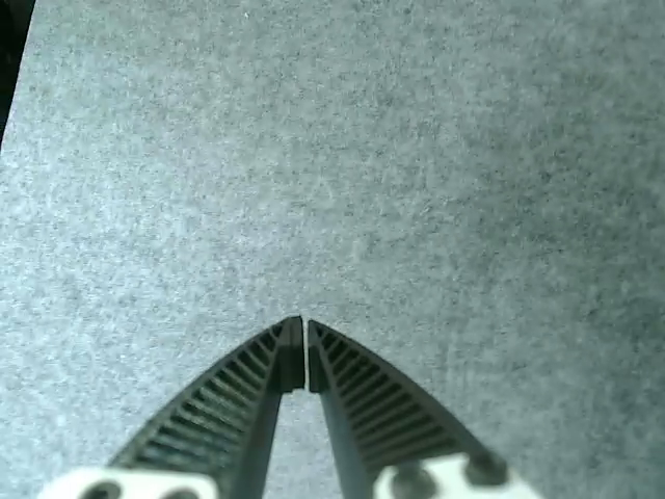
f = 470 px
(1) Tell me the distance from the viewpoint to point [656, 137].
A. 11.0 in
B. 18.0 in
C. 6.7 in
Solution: A
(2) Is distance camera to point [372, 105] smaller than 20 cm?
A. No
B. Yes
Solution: A
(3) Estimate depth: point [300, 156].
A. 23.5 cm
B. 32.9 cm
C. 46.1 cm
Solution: B
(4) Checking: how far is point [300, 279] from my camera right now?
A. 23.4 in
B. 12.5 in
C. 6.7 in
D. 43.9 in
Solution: B
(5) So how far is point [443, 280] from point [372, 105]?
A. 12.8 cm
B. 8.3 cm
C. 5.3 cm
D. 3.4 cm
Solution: A
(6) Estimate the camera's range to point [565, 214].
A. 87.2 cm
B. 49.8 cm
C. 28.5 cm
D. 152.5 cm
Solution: C
